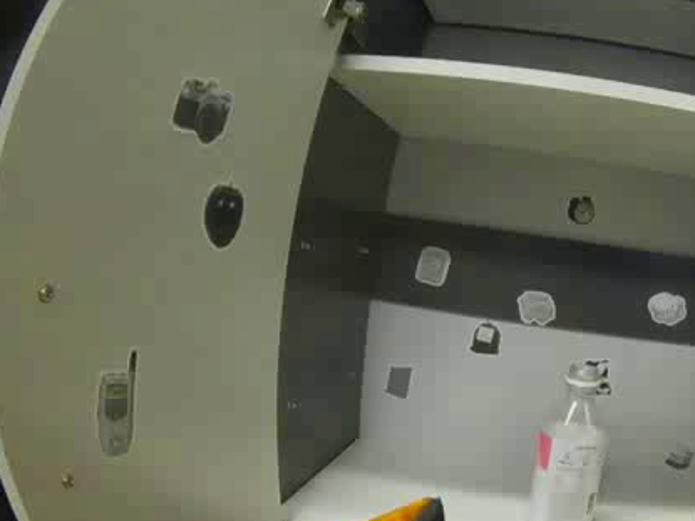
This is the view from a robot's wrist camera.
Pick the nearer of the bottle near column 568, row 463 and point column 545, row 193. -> bottle near column 568, row 463
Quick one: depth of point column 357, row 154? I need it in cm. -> 56.3
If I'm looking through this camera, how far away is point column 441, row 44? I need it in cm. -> 68.4
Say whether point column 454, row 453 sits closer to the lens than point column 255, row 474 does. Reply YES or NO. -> NO
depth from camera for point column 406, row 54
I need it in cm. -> 60.3
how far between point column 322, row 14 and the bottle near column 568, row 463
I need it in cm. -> 44.9
